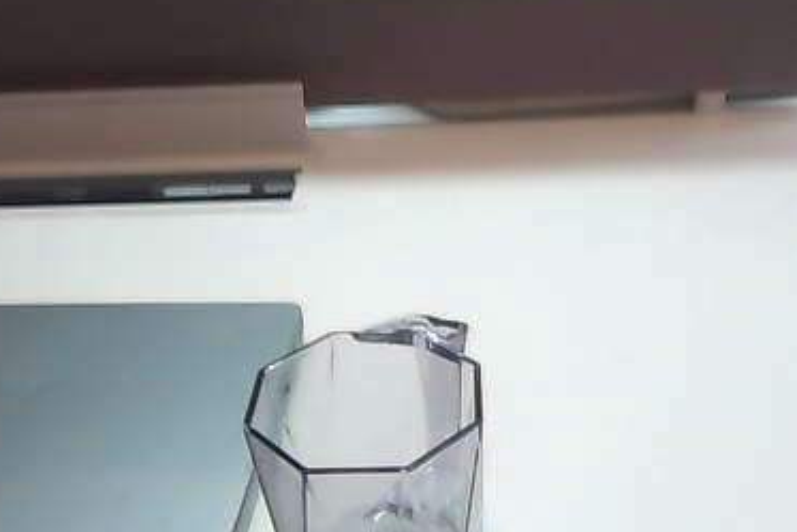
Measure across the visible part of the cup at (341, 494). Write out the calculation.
Real size ≈ 7.0 cm
Edge pixels: (263, 494), (479, 494)
Size in pixels = 479 - 263 = 216 px
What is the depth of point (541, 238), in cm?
61.9
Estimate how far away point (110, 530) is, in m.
0.39
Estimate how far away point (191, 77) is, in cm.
77.2
